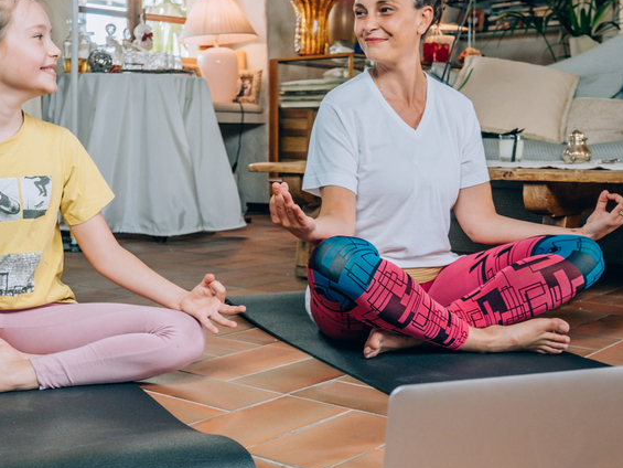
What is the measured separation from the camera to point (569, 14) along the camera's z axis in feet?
16.2

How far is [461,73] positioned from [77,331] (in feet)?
8.98

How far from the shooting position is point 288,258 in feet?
11.4

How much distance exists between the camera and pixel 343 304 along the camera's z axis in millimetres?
1735

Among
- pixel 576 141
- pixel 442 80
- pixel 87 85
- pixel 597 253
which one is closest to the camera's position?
pixel 597 253

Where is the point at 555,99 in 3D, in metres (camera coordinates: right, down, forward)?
(1.03, -0.57, 3.84)

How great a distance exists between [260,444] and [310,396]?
0.89 feet

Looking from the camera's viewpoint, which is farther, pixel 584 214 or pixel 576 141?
pixel 584 214

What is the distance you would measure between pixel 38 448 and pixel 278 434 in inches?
15.0

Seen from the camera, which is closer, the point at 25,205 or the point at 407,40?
the point at 25,205

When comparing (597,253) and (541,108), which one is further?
(541,108)

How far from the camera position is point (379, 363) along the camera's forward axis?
1.78m

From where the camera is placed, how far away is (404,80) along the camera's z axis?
1.91 metres

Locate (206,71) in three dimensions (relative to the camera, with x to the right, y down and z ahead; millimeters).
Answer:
(-628, -971, 5249)

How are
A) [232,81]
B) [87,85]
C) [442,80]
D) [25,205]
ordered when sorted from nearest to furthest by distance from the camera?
[25,205], [442,80], [87,85], [232,81]

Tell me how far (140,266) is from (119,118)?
97.8 inches

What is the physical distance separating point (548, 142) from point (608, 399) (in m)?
3.01

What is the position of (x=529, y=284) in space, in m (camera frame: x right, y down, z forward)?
(0.44, 0.10, 1.80)

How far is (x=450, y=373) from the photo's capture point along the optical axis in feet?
5.48

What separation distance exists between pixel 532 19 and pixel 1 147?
442 centimetres

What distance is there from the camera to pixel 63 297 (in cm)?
165

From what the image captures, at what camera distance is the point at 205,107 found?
13.9 feet

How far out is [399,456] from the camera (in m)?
0.70
